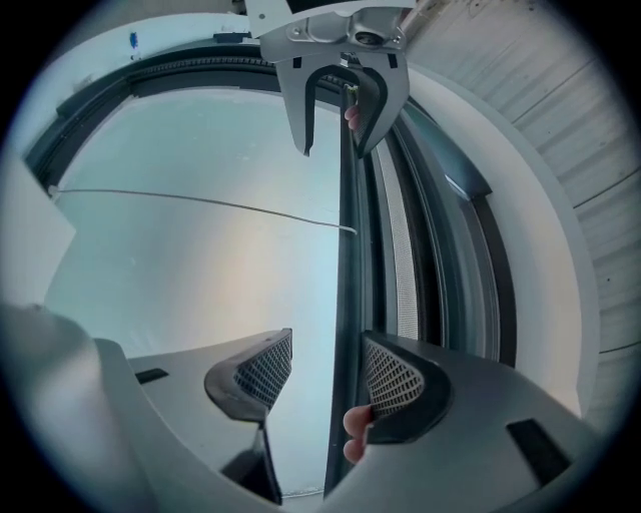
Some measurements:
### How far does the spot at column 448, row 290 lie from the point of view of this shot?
4 inches.

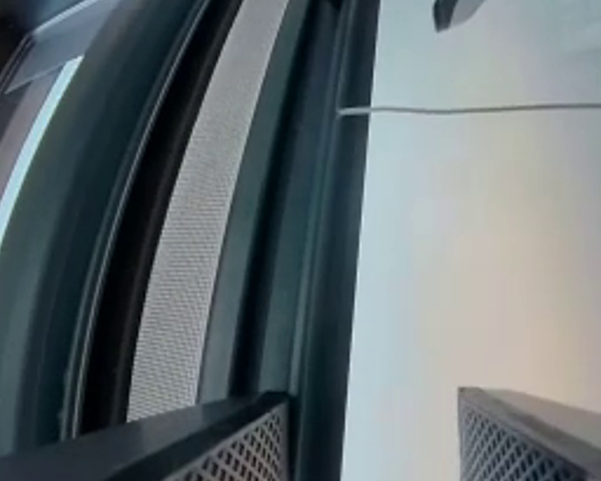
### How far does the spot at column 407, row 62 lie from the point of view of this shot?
9 inches.

